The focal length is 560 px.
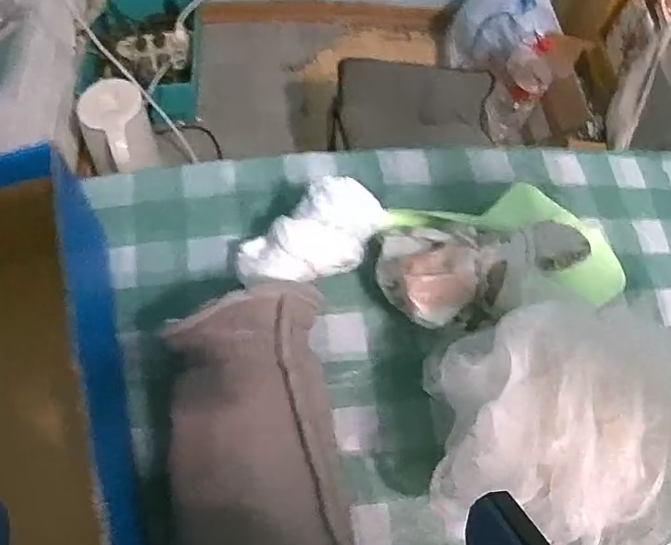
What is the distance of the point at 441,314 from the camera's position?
32.2 centimetres

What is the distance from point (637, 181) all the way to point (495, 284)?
21.2 cm

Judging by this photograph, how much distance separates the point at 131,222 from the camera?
1.163 ft

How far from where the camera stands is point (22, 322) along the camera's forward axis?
0.315 m

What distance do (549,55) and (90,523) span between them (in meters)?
1.190

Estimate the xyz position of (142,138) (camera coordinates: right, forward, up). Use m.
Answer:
(-0.354, 0.989, 0.260)

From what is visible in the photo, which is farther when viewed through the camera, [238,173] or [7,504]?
[238,173]

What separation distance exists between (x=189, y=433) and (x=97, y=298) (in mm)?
87

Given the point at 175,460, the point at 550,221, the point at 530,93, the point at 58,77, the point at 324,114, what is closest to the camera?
the point at 175,460

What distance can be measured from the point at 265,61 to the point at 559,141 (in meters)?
0.725

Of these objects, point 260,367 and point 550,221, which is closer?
point 260,367

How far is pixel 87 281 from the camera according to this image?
26.2cm

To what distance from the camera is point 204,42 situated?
4.340 ft

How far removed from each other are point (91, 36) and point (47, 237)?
1012 millimetres

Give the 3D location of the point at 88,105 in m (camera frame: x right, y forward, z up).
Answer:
(-0.439, 0.921, 0.318)

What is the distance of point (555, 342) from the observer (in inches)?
10.04

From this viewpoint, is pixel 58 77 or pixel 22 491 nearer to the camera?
pixel 22 491

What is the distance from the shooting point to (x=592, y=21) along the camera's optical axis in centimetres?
120.0

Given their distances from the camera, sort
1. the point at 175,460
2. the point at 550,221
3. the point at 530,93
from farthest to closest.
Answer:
the point at 530,93
the point at 550,221
the point at 175,460

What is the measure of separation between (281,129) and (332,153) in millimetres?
901

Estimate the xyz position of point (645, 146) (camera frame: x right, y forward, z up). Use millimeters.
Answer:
(680, 1058, 282)

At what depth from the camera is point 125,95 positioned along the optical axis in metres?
0.938

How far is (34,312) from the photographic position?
31.8 cm
